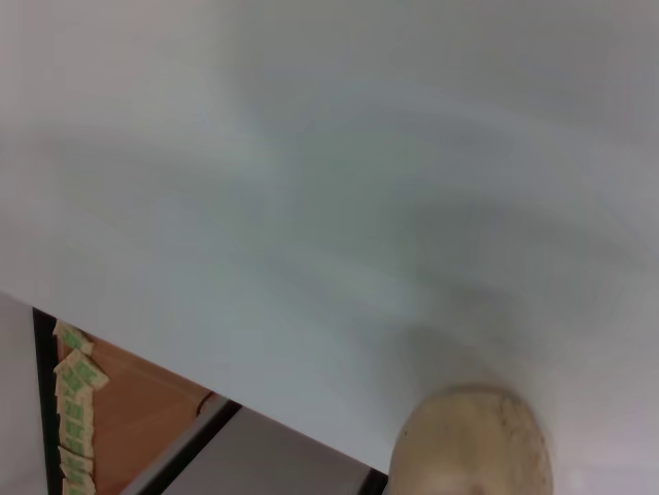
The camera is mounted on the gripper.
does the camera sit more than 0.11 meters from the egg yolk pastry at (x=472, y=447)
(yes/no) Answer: yes
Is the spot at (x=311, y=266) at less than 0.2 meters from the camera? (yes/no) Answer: no
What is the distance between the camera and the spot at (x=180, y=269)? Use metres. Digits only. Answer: 0.279
